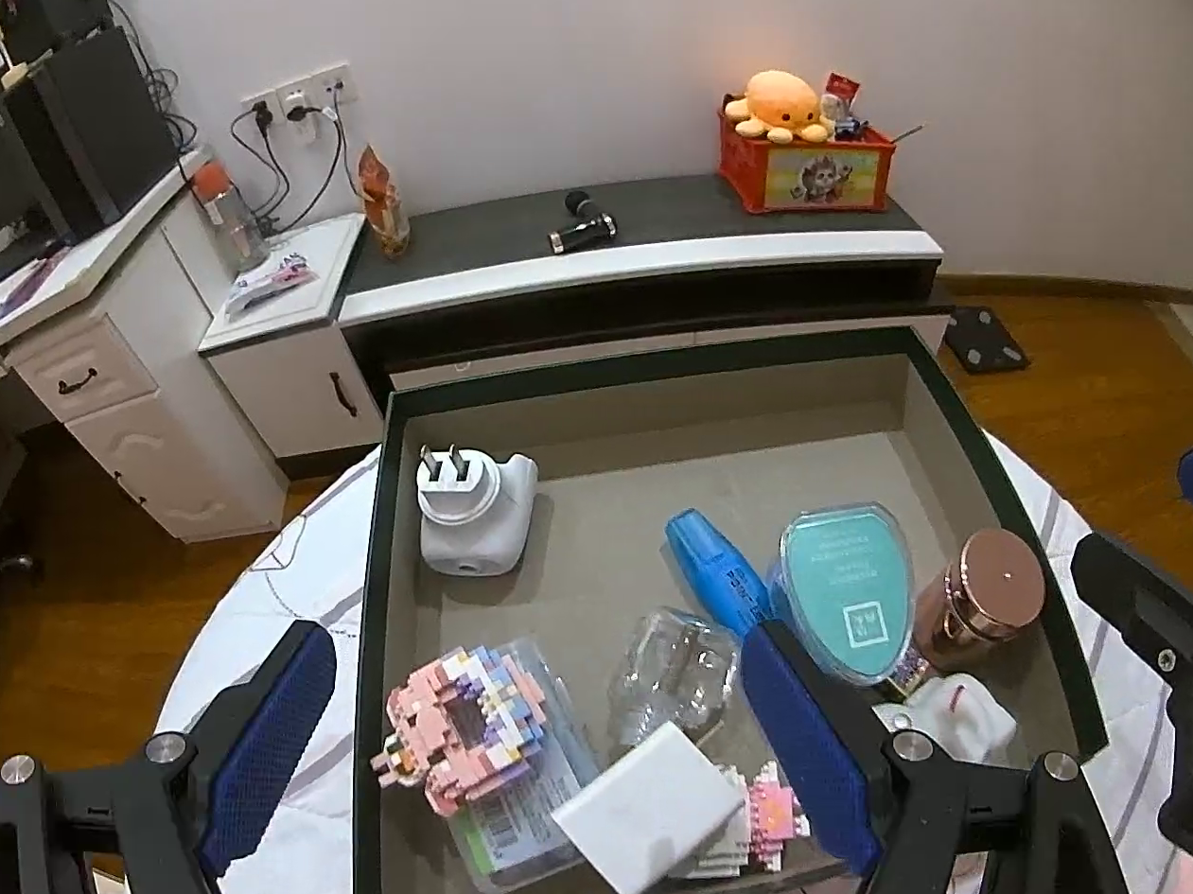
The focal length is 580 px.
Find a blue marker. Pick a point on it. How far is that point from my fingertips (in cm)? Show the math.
Where the fingertips would meet: at (531, 619), depth ≈ 13.1 cm
Blue marker: at (718, 569), depth ≈ 23.4 cm
Ahead = object depth − fingertip depth = 23.4 − 13.1 = 10.3 cm
Right of the fingertips ≈ 7.8 cm
Down from the fingertips ≈ 0.8 cm
Total distance = √(ahead² + right² + down²) = √(10.3² + 7.8² + 0.8²) = 12.9 cm
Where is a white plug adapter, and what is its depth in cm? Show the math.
Pixel: (472, 508)
Edge pixels: (420, 513), (532, 513)
Apparent span = 532 − 420 = 112 px
Physical span ≈ 5.0 cm
Depth = focal length × physical span ÷ apparent span = 580 × 5.0 ÷ 112 = 25.9 cm
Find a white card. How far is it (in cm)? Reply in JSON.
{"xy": [647, 811], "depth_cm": 15.1}
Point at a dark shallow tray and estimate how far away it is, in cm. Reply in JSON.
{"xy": [370, 650], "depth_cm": 20.4}
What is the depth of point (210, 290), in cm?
102.7
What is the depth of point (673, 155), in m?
1.110
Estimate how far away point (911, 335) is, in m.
0.254
